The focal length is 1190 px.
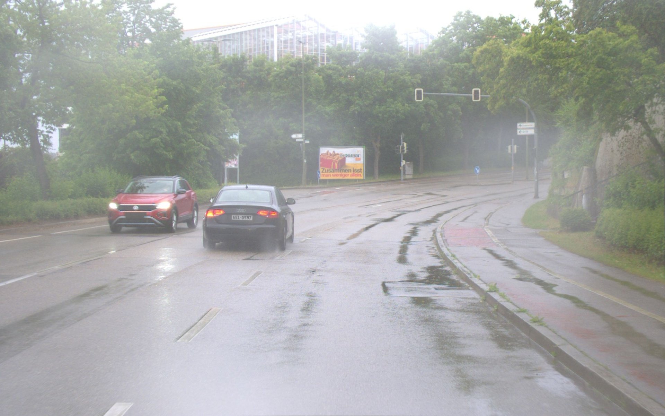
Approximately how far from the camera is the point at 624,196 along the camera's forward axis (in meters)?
29.1

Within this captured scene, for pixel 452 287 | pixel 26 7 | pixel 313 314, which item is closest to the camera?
pixel 313 314

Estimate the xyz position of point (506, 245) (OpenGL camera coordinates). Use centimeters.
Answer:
(390, -91, -2627)

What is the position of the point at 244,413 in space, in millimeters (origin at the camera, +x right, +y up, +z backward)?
(-568, -1375, -7853)

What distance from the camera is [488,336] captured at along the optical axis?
11949 mm

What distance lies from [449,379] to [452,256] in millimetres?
15041

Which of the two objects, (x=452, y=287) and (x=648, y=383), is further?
(x=452, y=287)

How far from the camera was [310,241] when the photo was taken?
28427 millimetres

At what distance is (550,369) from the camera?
1019cm

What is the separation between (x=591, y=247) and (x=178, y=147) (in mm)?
27036

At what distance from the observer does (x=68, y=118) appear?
36.4 m

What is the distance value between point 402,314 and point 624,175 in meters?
16.6

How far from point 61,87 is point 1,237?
10090mm

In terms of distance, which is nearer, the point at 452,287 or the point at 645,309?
the point at 645,309

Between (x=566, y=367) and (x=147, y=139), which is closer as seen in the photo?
(x=566, y=367)

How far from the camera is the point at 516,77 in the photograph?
71.9 ft

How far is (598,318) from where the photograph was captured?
12391 millimetres

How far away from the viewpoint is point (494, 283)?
16.6 meters

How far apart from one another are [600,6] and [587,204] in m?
12.2

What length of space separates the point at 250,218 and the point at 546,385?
15.6 m

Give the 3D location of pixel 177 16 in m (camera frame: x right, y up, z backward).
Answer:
(-6.60, 8.04, -51.36)

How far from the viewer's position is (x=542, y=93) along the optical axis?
22004mm

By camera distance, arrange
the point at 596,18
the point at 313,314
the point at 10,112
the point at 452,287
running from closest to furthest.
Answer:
the point at 313,314
the point at 452,287
the point at 596,18
the point at 10,112
